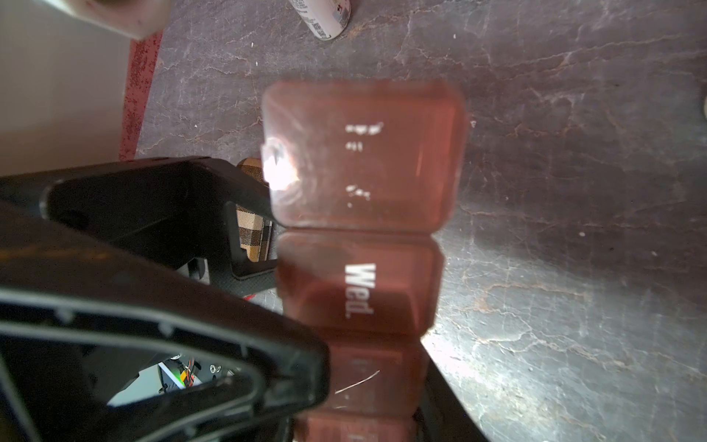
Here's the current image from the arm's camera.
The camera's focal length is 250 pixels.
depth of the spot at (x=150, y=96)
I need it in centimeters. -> 44.5
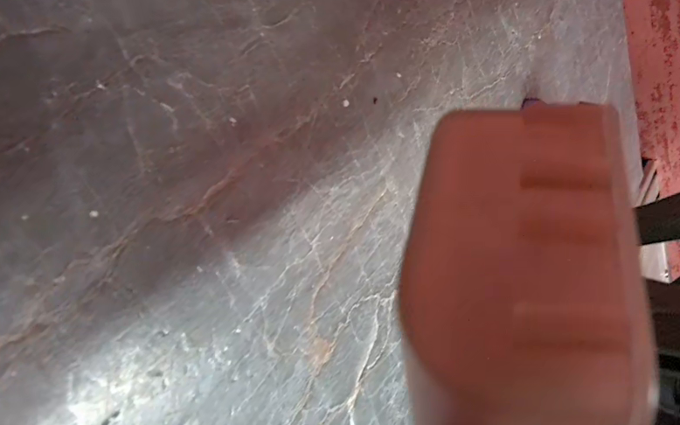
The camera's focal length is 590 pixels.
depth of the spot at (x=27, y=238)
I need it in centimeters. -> 16.1
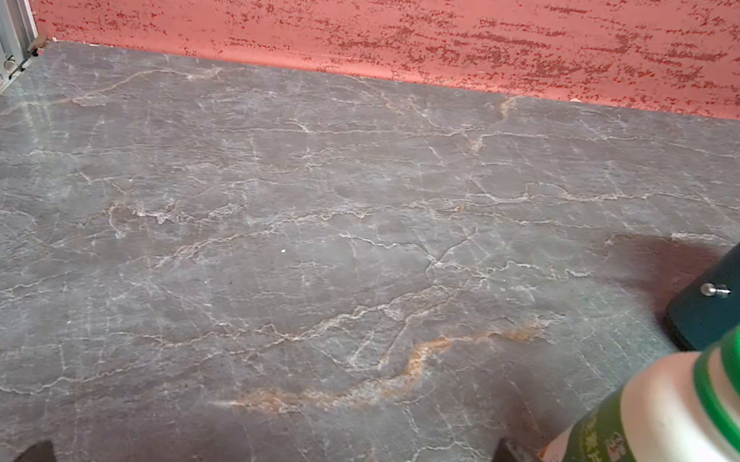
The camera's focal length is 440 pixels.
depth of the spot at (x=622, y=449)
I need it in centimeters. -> 14.9
